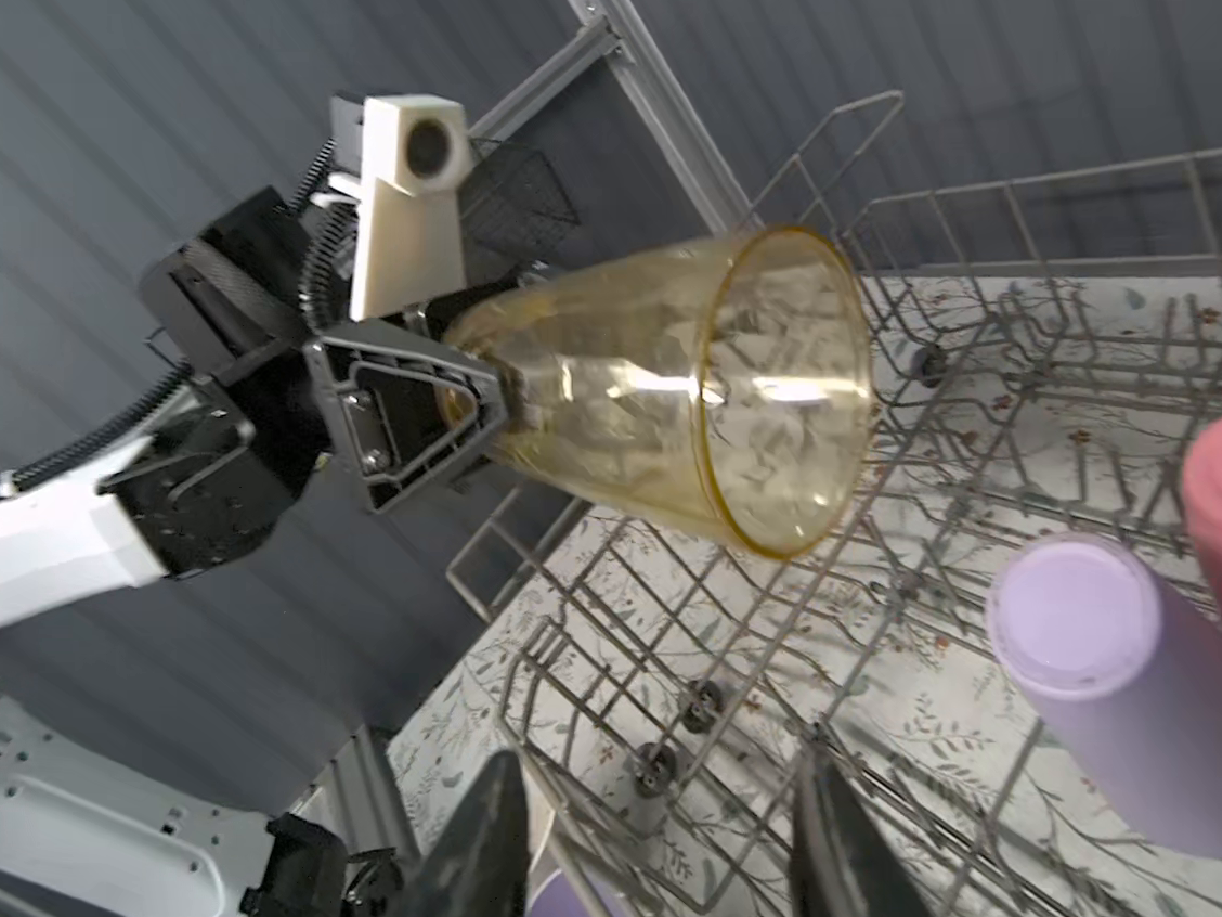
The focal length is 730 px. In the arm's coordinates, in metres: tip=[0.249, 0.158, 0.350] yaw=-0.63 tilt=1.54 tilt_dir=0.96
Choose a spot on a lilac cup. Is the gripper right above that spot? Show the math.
Lilac cup: at (1177, 723)
Where the gripper would land: below the image
Gap right in the image ≈ 0.084 m
Gap up in the image ≈ 0.106 m
Image right, in the arm's axes = (cos(yaw), sin(yaw)) = (cos(-0.63), sin(-0.63)) = (0.808, -0.589)
Image up, in the arm's axes = (-sin(yaw), cos(yaw)) = (0.589, 0.808)
Move = gap right × image right + gap up × image up = 0.084 × (0.808, -0.589) + 0.106 × (0.589, 0.808) = (0.130, 0.036) m
New position = tip + move = (0.249, 0.158) + (0.130, 0.036) = (0.379, 0.194) m
Length of the move = √(0.130² + 0.036²) = 0.135 m
Lined up (within 0.02 m)? 0.135 ≥ 0.02, so no
